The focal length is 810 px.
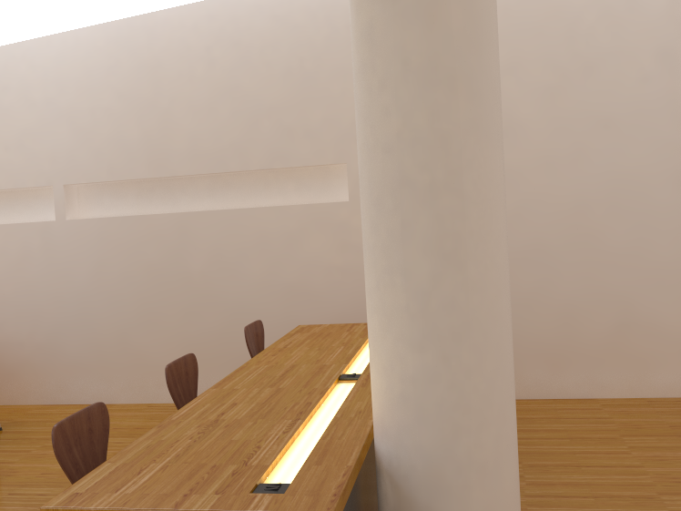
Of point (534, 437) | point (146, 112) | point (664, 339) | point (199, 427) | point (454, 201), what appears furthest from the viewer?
point (146, 112)

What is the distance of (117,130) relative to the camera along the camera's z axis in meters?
5.76

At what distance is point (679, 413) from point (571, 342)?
30.7 inches

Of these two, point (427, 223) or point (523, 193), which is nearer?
point (427, 223)

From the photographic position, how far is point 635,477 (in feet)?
12.5

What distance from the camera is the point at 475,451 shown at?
7.46ft

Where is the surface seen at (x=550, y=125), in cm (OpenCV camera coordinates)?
(134, -84, 529)

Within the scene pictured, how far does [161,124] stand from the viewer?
5.70 metres

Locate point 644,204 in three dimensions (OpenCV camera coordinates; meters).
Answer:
(1.91, -0.32, 5.23)

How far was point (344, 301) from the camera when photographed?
5569 mm

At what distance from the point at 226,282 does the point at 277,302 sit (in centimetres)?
40

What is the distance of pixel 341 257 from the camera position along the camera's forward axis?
555 cm

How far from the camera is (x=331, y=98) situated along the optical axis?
5.50 meters

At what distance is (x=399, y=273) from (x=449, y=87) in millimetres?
525

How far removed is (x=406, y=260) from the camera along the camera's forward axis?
2.26 meters

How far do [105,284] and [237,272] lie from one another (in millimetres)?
1016

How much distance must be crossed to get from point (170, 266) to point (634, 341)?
3169 millimetres

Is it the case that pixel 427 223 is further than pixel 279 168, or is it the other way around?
pixel 279 168

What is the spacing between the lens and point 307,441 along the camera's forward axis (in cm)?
258

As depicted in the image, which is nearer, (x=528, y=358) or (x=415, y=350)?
(x=415, y=350)

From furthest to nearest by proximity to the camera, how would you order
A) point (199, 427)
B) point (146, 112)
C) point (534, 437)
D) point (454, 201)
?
point (146, 112), point (534, 437), point (199, 427), point (454, 201)

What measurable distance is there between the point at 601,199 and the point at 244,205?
7.99ft

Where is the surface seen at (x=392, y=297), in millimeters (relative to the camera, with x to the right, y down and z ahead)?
(147, 119, 2297)
